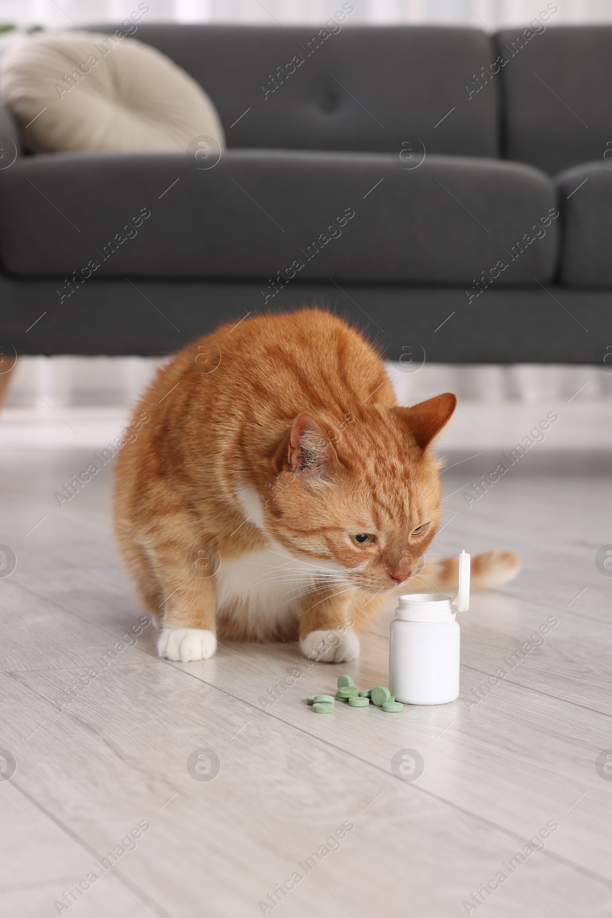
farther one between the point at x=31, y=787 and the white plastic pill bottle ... white plastic pill bottle
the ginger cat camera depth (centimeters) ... 100
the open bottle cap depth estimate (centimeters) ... 101
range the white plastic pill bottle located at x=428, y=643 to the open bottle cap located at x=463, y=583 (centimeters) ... 6
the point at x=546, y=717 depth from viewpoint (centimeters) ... 95
